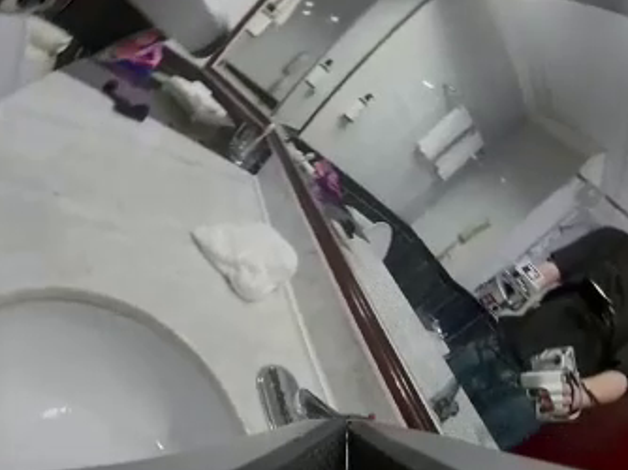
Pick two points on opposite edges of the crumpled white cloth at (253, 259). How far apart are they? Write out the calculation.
Real size ≈ 14.8 cm
Edges: (224, 224), (278, 288)
Size in pixels = sqrt((278 - 224)^2 + (288 - 224)^2) = 84 px
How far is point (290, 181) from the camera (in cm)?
65.8
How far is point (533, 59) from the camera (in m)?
1.24
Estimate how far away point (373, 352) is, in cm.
37.8
